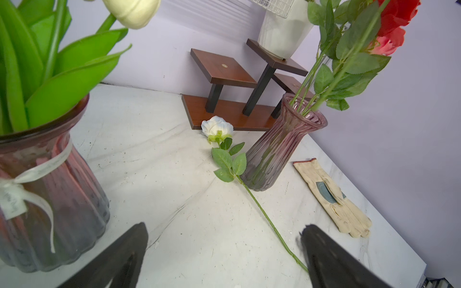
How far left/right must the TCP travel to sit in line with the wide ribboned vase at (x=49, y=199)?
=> Left 15.2 cm
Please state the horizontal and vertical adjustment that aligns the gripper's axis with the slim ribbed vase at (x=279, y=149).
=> Right 11.0 cm / down 7.8 cm
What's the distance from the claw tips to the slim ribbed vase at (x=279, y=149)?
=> 27.0 cm
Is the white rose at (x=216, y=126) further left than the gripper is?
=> Yes
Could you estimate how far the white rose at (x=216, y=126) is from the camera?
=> 44.8 cm
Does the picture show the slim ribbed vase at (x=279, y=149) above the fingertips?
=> Yes
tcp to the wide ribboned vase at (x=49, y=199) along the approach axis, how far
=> 4.0 cm
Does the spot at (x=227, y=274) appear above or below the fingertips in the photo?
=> Below
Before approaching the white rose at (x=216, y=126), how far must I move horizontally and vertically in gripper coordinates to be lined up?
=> Left 2.8 cm / down 7.8 cm
